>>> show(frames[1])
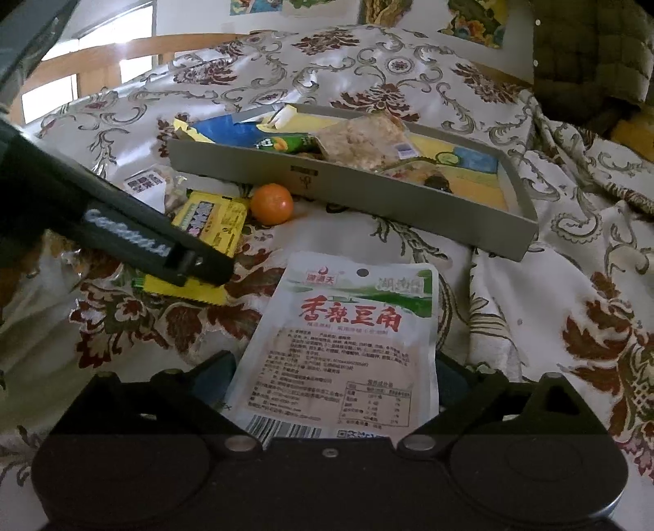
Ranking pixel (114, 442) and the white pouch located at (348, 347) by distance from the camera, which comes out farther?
white pouch located at (348, 347)
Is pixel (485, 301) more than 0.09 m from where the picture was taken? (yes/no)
yes
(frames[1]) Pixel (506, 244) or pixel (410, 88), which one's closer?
pixel (506, 244)
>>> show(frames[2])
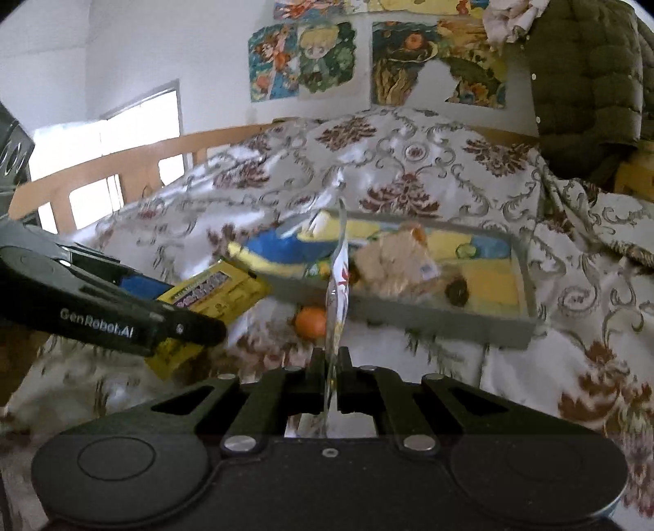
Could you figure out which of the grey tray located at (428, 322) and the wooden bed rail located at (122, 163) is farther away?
wooden bed rail
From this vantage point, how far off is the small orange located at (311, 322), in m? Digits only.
0.305
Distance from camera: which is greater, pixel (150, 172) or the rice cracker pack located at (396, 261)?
pixel (150, 172)
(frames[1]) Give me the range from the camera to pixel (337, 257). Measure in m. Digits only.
0.209
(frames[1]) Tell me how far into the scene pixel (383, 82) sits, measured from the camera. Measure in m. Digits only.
0.526
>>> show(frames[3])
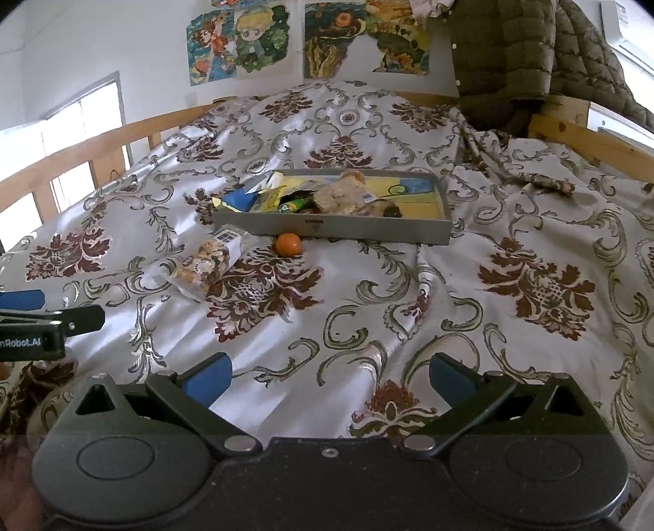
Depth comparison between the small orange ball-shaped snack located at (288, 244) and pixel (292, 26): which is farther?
pixel (292, 26)
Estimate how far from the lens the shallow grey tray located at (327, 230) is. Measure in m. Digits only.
0.413
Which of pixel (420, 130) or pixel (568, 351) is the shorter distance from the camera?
pixel (568, 351)
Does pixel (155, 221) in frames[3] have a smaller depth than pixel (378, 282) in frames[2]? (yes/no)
no
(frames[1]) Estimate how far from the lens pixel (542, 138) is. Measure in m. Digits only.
0.453
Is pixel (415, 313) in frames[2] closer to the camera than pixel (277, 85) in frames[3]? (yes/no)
yes
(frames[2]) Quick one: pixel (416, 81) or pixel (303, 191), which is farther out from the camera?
pixel (416, 81)
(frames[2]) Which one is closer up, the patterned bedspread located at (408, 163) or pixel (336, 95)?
patterned bedspread located at (408, 163)
